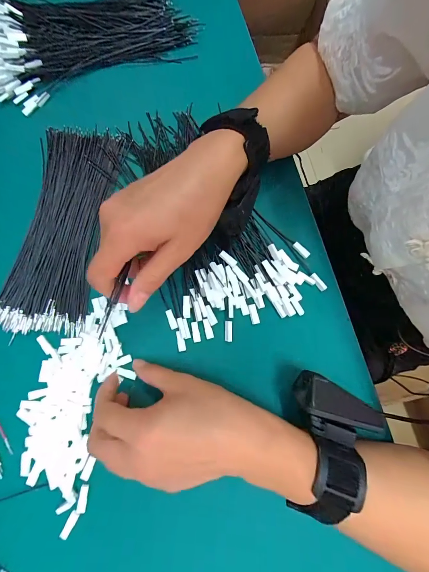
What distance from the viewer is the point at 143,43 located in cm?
31.9

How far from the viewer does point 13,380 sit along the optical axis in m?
0.27

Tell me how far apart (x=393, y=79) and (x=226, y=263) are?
203 mm

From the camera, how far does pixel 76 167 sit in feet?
0.96

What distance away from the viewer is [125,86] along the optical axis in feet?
1.11

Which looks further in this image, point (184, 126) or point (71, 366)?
point (184, 126)

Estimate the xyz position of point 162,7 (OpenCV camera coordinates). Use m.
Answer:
(-0.067, -0.356, 0.320)

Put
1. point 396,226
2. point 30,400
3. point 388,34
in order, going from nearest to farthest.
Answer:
point 388,34, point 396,226, point 30,400

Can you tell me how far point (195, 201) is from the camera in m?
0.18

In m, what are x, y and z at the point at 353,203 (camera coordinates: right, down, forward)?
(0.153, -0.093, 0.307)

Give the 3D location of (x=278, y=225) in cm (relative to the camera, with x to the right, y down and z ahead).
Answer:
(6.8, -6.7, 29.8)

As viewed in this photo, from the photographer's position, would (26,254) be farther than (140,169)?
No

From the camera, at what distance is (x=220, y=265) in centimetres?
27.9

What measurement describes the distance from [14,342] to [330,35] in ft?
1.35

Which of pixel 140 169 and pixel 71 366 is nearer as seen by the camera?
pixel 71 366

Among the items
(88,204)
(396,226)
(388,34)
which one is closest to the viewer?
(388,34)

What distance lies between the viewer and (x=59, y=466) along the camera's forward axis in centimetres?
25.2

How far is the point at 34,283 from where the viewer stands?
0.890 ft

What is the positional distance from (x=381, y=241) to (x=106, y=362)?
11.02 inches

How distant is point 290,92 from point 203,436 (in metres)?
0.30

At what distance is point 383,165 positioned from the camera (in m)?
0.24

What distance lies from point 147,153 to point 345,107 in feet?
0.70

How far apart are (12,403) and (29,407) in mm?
18
